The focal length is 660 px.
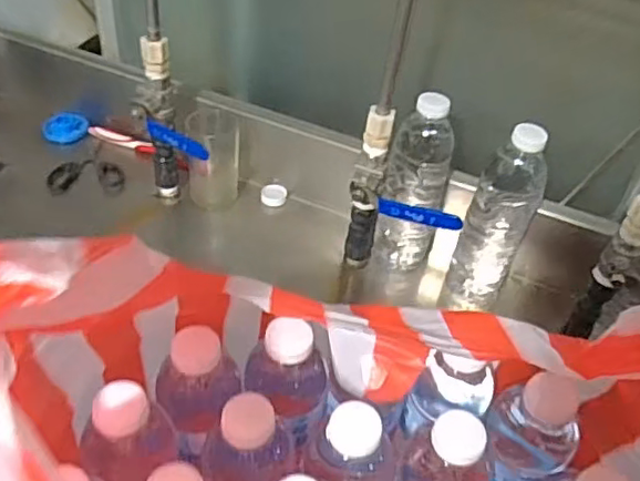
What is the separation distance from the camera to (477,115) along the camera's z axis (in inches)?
32.30

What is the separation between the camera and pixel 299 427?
1.468 feet

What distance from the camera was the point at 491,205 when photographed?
660mm

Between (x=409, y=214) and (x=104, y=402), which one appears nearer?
(x=104, y=402)

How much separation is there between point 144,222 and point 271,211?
0.163m

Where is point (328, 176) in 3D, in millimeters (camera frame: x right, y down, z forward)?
(10, -80, 823)

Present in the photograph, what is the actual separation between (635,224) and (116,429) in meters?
0.451

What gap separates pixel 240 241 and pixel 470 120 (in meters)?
0.332

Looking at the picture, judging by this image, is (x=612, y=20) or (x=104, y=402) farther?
(x=612, y=20)

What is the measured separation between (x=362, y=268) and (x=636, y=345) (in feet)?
1.485

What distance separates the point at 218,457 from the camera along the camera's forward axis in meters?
0.409

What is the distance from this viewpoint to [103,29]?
35.43 inches

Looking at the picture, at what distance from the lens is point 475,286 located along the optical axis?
28.89 inches

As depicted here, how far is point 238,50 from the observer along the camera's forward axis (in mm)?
863

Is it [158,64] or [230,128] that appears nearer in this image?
[158,64]

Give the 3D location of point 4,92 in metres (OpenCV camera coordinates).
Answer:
(-0.443, -0.208, 0.921)

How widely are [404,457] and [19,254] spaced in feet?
1.120

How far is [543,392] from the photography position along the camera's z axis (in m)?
0.390

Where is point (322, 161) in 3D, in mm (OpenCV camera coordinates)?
(3, -99, 819)

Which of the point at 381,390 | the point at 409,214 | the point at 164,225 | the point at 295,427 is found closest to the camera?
the point at 381,390

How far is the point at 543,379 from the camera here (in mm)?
390

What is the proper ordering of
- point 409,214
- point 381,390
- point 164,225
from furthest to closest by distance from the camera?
point 164,225
point 409,214
point 381,390

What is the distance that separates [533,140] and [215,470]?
403 millimetres
